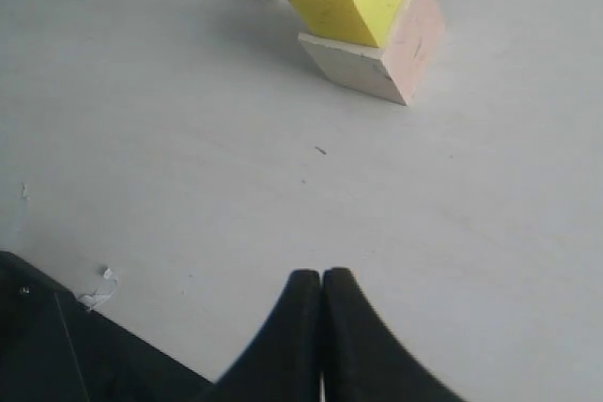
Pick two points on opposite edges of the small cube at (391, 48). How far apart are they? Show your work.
Physical size ≈ 10.8 cm
Opposite edges: (331, 81), (442, 21)
Size in pixels = √((442 − 331)² + (81 − 21)²) = 126 px
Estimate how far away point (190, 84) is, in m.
0.564
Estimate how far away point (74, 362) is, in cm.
49.8
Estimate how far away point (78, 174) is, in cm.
58.7
